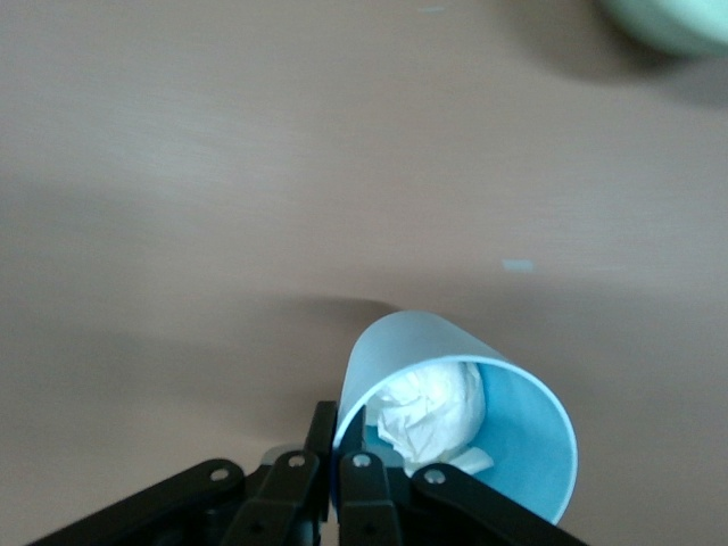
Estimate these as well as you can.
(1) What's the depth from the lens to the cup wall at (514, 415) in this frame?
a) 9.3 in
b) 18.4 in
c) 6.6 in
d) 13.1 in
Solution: c
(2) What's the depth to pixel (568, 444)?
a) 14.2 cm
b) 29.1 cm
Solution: a
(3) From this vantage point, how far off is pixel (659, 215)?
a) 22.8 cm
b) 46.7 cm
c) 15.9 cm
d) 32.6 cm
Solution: a
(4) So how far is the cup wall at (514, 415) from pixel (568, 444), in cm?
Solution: 2.8 cm
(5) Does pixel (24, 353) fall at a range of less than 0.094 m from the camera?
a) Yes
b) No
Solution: b
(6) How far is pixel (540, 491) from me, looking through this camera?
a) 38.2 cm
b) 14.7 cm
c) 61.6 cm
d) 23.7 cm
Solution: b
